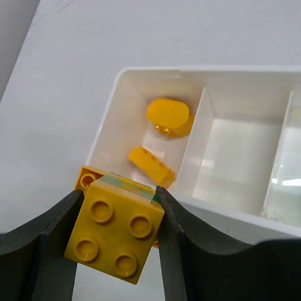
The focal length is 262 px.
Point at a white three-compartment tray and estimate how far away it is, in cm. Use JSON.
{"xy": [227, 212], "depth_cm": 22.0}
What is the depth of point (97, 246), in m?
0.099
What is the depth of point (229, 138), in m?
0.326
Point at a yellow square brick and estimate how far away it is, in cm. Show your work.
Pixel: (114, 230)
Opposite edges: (79, 213), (154, 240)
Span in the image = √((154 − 79)² + (240 − 213)²) = 80 px
True span ≈ 3.1 cm
Distance from the camera = focal length × true span ÷ span in the image = 262 × 3.1 ÷ 80 = 10.2 cm
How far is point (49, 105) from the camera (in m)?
0.523
